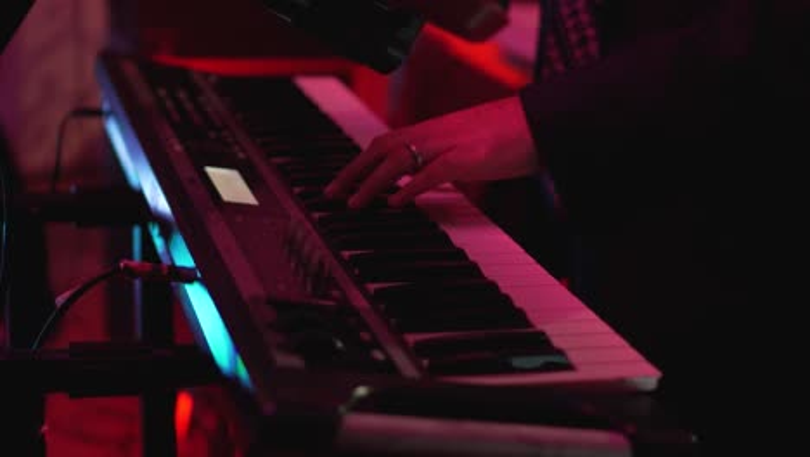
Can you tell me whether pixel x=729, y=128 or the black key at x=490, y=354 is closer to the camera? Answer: black key at x=490, y=354
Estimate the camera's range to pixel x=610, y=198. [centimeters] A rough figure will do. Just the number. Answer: 127
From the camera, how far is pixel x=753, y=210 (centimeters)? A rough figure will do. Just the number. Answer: 138
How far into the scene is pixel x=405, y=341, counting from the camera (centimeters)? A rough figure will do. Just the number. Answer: 106
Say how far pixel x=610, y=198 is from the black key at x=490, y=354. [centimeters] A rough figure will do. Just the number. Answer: 26
